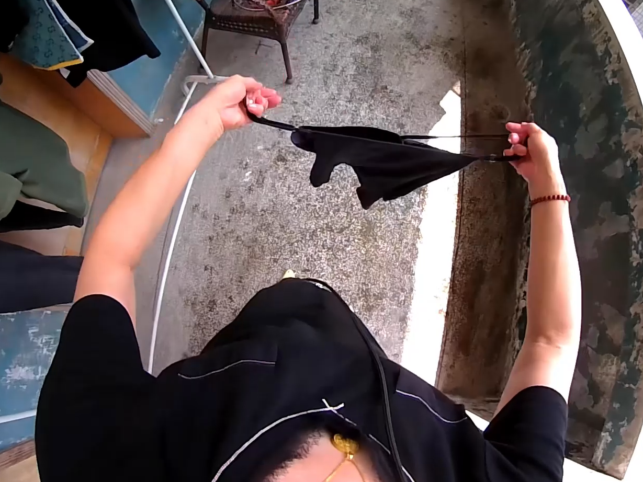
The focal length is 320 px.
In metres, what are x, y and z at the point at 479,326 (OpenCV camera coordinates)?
(0.740, 0.402, 1.349)

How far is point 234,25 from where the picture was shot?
1207 millimetres

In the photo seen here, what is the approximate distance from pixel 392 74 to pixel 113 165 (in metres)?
1.601

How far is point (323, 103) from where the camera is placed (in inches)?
59.11

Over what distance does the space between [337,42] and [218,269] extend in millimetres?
1380

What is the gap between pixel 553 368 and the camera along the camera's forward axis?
0.253 metres

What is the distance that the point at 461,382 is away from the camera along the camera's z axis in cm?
128.3

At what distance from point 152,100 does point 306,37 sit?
923mm

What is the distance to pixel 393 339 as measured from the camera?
1.331m

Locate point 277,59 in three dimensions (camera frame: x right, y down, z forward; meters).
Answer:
(-0.262, -0.984, 1.549)

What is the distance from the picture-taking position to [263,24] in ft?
3.841

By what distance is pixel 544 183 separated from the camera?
331 mm

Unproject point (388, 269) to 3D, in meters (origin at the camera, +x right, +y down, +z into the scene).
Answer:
(0.293, 0.123, 1.387)

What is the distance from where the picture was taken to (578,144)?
3.035 feet

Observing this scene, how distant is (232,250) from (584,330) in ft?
4.703

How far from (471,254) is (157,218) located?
1382mm

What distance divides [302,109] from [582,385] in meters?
1.655

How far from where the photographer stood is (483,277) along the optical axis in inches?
54.24
